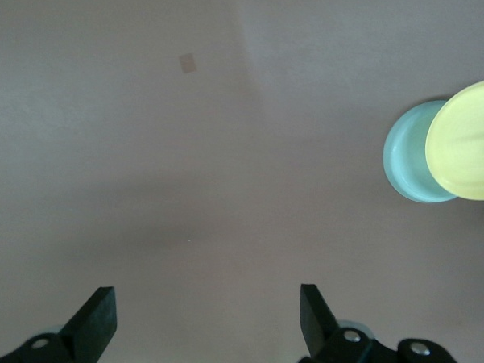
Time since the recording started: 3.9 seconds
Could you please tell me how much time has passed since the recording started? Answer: 3.9 seconds have passed since the recording started.
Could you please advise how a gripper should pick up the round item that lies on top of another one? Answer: Grip it gently by its rim.
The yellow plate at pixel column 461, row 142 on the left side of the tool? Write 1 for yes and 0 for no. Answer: 0
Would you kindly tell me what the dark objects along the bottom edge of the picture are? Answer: They are the black fingers of the gripper.
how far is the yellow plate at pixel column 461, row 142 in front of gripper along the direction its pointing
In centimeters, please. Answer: 24.3 centimetres
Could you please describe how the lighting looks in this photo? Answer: Dim and soft, slightly uneven.
